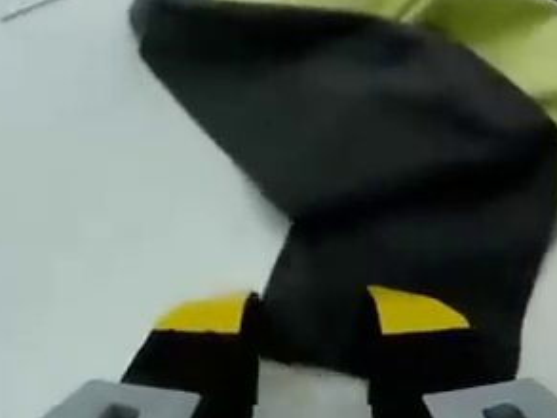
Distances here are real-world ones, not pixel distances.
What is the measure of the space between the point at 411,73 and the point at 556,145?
6.8 centimetres

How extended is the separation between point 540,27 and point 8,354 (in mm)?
262

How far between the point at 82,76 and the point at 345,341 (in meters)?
0.208

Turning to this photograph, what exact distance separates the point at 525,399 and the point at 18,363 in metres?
0.148

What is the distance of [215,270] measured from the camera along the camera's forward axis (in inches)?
5.45

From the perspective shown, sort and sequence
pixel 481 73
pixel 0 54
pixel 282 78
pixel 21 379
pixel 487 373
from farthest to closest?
pixel 0 54 > pixel 282 78 > pixel 481 73 > pixel 21 379 > pixel 487 373

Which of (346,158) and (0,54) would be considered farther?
(0,54)

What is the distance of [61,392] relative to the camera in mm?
110

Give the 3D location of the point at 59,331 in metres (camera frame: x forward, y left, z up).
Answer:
(0.124, 0.076, -0.047)

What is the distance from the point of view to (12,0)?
32.5cm

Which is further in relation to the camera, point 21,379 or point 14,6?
point 14,6

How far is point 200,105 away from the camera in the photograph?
18.8cm

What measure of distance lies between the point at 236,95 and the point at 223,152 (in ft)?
0.096

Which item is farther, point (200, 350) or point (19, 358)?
point (19, 358)

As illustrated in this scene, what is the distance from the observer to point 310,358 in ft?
0.382

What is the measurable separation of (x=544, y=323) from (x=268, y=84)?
150 mm

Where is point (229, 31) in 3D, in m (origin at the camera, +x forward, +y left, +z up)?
(0.186, 0.026, 0.087)

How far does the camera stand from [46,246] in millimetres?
145

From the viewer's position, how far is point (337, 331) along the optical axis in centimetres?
11.8

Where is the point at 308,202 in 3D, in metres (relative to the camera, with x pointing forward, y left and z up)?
(0.140, -0.011, 0.002)

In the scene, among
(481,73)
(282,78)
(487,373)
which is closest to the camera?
(487,373)

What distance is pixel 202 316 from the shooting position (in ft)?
0.332

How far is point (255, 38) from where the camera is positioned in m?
0.182
